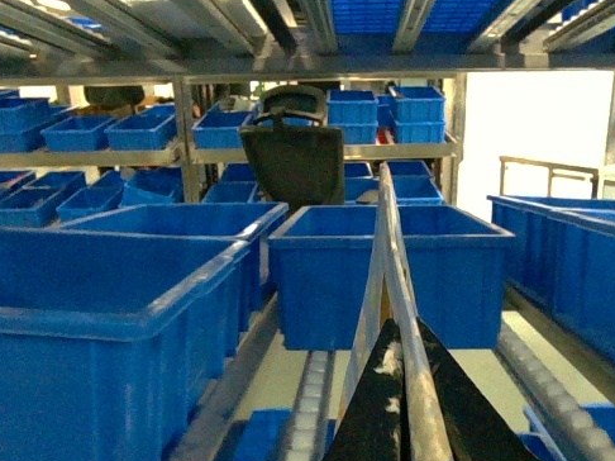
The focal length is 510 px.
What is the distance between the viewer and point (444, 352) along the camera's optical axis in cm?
8.3

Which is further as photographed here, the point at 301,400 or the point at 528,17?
the point at 528,17

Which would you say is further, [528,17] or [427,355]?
[528,17]

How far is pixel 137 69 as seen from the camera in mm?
1057

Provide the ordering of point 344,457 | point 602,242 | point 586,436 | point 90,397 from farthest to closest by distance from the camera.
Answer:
point 602,242 > point 586,436 > point 90,397 > point 344,457

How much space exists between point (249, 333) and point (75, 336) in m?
0.375

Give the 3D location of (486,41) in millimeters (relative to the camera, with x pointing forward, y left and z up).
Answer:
(909, -333, 353)

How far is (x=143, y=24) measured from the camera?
0.878 metres

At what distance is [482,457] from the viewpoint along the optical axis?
0.206 ft

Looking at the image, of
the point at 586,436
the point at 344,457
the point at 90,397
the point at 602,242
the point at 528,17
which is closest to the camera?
the point at 344,457

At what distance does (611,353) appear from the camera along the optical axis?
602 millimetres

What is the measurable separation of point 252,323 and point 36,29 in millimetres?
596

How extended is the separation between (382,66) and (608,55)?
18.07 inches

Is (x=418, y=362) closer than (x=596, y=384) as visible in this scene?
Yes

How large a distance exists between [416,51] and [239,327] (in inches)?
25.58

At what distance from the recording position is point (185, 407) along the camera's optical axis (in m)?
0.497

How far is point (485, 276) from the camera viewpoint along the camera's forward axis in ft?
2.305

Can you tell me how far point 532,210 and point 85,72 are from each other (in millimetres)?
915

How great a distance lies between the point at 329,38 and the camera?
3.008ft

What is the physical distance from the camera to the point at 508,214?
941 millimetres

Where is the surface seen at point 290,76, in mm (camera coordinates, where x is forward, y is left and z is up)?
(1048, 34, 317)

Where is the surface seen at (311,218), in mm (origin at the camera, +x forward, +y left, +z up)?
(999, -10, 23)

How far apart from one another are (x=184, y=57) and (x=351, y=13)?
0.376 m
